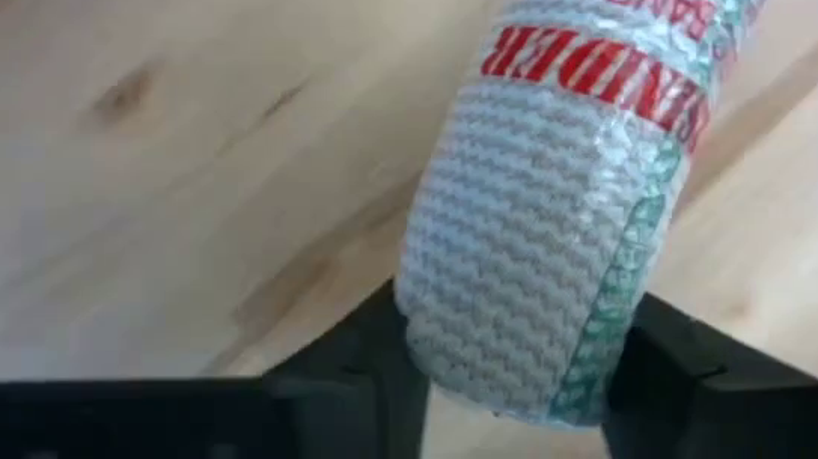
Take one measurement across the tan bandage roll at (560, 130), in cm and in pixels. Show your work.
Physical span ≈ 3.8 cm
Edges: (460, 91), (684, 180)
Apparent span = √((684 − 460)² + (180 − 91)²) = 241 px
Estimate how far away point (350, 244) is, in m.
0.138
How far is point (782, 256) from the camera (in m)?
0.152
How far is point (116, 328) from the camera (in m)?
0.132
